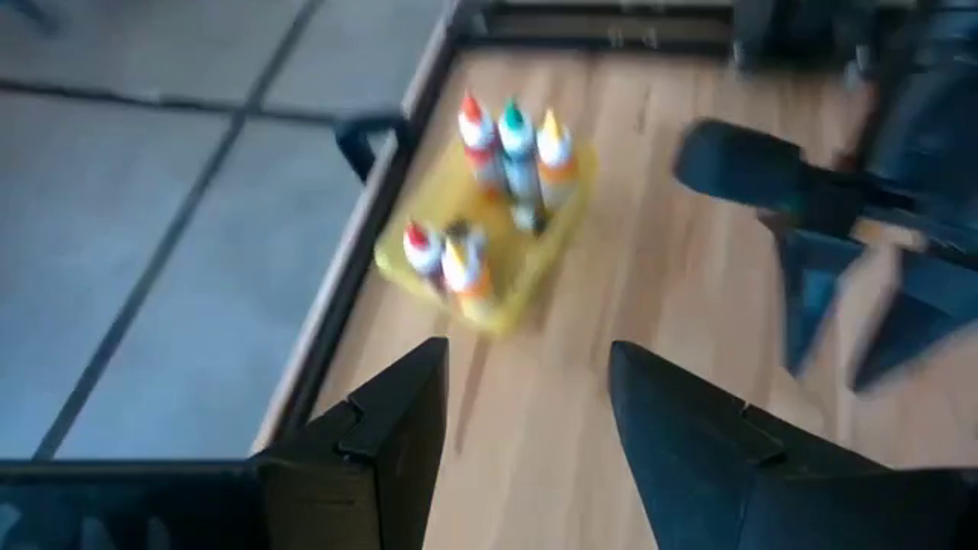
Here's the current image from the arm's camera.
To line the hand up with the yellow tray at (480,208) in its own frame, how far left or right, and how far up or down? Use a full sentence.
Aligning the claw with the yellow tray at (480,208) in the gripper's frame takes 2.3 cm left and 4.7 cm down.
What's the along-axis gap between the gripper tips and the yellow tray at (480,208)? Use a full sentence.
For the fingertips to be even with the yellow tray at (480,208), the arm must advance 39.5 cm.
